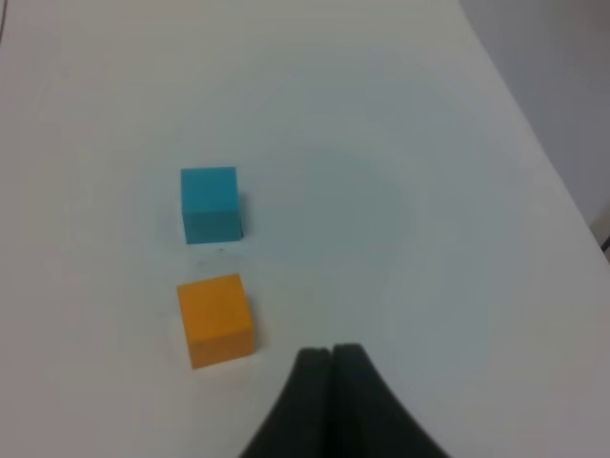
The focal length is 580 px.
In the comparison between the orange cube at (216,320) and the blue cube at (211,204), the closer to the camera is the orange cube.
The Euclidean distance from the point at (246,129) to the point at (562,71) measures 0.291 meters.
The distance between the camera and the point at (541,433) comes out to 0.371 meters.
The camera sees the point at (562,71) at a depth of 0.532 meters.
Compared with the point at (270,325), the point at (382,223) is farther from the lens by 0.065 meters.
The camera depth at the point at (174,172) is 0.482 meters.
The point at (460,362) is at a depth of 0.397 meters.
